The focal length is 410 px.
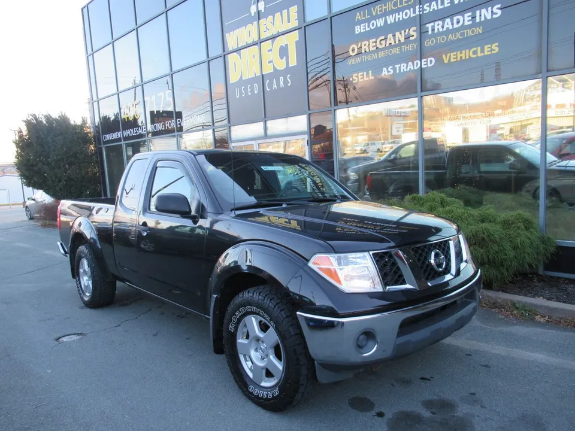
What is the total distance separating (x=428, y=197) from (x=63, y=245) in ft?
18.0

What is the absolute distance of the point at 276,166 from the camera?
13.3ft

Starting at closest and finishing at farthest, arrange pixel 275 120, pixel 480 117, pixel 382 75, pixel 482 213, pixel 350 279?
pixel 350 279 < pixel 482 213 < pixel 480 117 < pixel 382 75 < pixel 275 120

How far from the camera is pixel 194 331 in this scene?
438 centimetres

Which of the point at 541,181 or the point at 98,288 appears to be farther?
the point at 541,181

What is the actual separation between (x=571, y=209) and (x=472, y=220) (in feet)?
5.69

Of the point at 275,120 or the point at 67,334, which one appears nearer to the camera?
the point at 67,334

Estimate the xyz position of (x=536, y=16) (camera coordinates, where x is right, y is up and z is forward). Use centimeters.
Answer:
(360, 288, 596)

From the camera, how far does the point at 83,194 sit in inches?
622

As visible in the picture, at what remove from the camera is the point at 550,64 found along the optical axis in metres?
5.87

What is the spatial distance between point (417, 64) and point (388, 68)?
24.0 inches

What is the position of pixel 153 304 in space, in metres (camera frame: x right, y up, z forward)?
(-1.76, -1.16, 5.40)

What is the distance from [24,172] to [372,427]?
1608 cm

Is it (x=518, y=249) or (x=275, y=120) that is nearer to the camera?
(x=518, y=249)

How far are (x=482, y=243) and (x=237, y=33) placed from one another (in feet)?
27.1

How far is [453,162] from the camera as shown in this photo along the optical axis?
23.5 ft

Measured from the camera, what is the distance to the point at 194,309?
11.5 feet

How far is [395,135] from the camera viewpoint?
7.90 m

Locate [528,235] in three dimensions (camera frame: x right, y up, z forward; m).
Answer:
(3.12, -0.26, 5.35)

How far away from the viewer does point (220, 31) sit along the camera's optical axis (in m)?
10.9

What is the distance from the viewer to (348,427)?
2.69 meters

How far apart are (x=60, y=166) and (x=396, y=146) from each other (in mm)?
12349

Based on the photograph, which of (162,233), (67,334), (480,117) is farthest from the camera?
(480,117)
